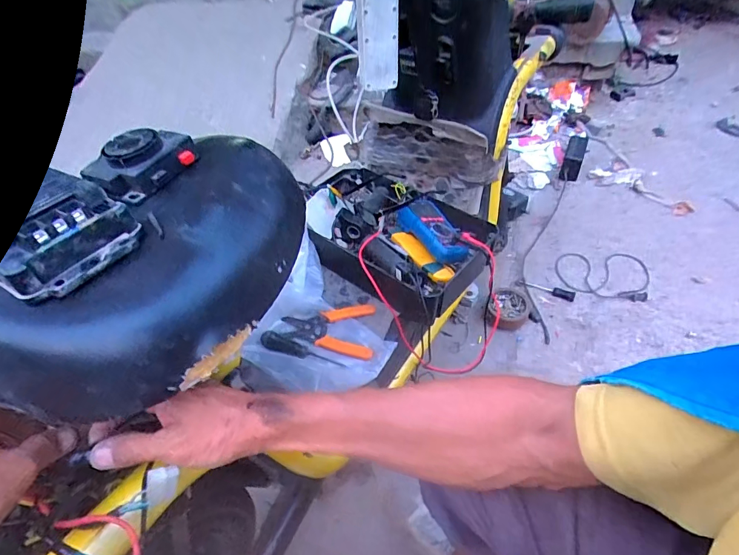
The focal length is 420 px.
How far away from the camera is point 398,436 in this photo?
35.2cm

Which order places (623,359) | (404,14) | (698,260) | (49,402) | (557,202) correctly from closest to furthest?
(49,402) → (404,14) → (623,359) → (698,260) → (557,202)

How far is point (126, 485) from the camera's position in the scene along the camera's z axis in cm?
34.3

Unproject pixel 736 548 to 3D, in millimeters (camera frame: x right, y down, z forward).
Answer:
(210, 155, 242)

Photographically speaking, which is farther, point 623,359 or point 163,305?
point 623,359

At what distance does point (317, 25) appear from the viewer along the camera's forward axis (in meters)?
1.565

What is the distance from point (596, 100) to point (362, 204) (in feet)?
4.550

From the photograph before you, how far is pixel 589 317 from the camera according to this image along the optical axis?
41.78 inches

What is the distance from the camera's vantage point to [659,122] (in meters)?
1.618

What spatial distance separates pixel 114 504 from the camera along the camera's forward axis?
1.093 feet

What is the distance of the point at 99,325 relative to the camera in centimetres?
28.4

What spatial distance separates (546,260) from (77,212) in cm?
113.6

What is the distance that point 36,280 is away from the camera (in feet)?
0.900

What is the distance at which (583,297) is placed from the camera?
1.098 metres

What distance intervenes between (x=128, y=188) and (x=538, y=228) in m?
1.150

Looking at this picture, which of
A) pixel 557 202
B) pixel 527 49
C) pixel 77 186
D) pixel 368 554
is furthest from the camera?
pixel 557 202

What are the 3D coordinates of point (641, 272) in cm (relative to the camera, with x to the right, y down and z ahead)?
(72.6, -1.4, 113.1)

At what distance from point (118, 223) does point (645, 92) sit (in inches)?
82.18

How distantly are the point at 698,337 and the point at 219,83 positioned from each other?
69.25 inches

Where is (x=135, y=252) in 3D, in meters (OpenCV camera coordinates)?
(-0.174, -0.018, 0.316)

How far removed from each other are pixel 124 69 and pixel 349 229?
1.538 meters

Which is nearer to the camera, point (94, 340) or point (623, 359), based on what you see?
point (94, 340)

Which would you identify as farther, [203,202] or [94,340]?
[203,202]
